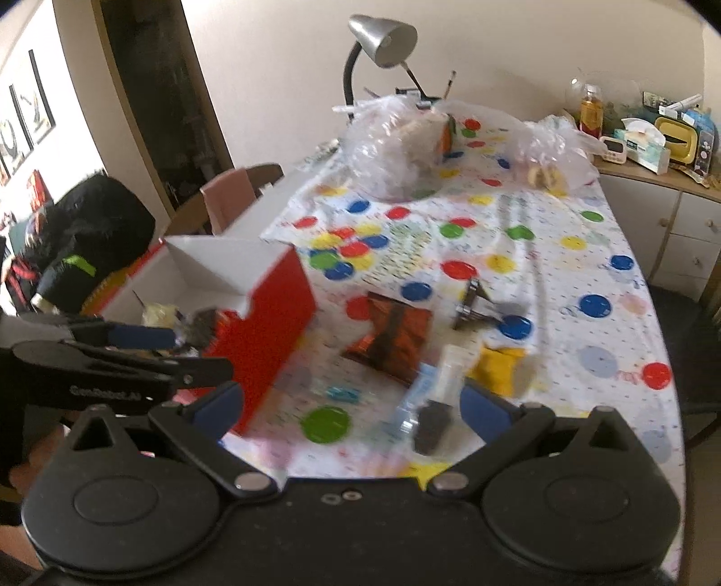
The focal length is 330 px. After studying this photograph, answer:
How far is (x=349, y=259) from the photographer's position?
1.725ft

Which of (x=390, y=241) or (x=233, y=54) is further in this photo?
(x=233, y=54)

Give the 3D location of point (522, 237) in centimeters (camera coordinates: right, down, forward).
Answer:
(27.3, -11.1, 48.6)

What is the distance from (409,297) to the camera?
43.9 centimetres

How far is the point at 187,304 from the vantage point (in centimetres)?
52.9

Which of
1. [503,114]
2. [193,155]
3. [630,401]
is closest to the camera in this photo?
[630,401]

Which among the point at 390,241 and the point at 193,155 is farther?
the point at 193,155

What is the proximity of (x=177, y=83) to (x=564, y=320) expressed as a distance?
339.6cm

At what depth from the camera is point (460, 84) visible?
83.0 centimetres

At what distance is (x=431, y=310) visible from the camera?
1.365ft

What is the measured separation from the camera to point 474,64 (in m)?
0.768

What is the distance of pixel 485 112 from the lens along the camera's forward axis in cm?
51.2

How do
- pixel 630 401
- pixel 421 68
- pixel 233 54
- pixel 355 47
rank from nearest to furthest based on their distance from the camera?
pixel 630 401 → pixel 355 47 → pixel 421 68 → pixel 233 54

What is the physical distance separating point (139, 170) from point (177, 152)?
1221mm

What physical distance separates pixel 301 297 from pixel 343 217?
266 mm

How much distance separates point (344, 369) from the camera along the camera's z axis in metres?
0.379

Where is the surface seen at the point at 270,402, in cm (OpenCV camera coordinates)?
(-9.4, 11.0, 36.4)

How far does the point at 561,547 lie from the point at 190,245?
55.0 centimetres

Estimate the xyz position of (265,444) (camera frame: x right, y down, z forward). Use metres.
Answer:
(-0.092, 0.146, 0.326)

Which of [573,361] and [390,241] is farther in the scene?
[390,241]

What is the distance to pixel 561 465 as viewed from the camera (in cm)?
5.4

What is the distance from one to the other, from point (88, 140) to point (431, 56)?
1952mm

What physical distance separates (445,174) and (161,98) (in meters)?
2.997
